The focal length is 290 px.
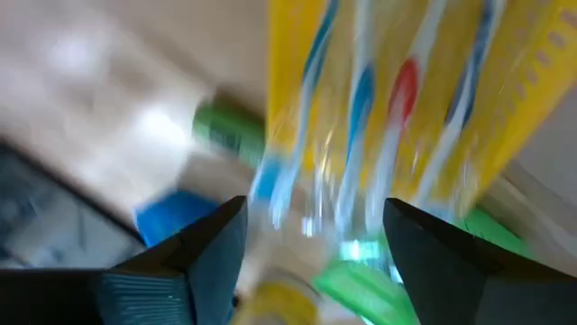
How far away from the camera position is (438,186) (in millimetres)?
151

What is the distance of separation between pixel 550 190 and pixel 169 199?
36.0 cm

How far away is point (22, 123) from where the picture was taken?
0.414 meters

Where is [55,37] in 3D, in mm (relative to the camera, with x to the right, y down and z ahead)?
(-221, -120, 272)

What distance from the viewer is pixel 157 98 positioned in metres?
0.273

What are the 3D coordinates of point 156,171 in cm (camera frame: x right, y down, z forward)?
(-16.4, 0.7, 35.7)

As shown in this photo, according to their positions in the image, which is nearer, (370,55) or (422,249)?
(422,249)

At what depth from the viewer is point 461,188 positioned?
14.9 centimetres

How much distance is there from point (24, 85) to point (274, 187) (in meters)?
0.370

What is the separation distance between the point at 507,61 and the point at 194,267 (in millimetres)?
149

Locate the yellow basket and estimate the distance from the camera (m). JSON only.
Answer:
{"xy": [514, 81], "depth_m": 0.128}

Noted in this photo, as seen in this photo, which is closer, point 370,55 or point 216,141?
point 370,55

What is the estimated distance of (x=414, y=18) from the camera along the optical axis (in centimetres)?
12.9

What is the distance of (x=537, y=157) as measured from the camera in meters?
0.174

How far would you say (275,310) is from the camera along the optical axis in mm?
374

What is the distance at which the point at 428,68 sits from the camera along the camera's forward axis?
13.5cm
